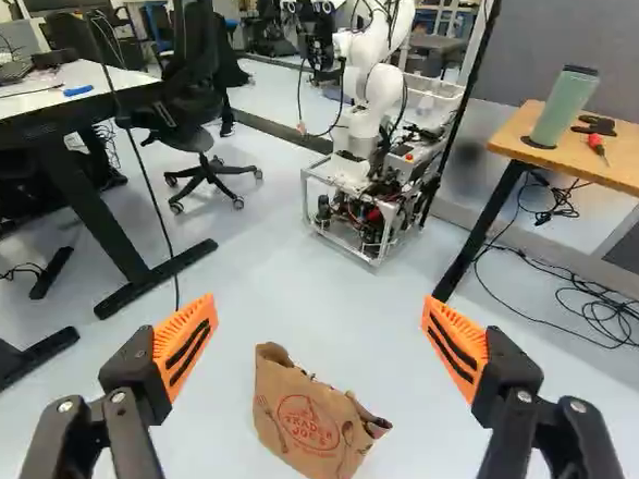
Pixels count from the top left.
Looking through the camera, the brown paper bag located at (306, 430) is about 0.68 m away.
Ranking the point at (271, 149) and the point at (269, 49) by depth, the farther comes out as the point at (269, 49).
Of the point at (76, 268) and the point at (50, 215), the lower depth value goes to the point at (76, 268).
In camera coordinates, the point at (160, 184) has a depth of 1.90 m.
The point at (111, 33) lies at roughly 3.00 m from the camera.
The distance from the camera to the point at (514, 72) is 1.10 m.
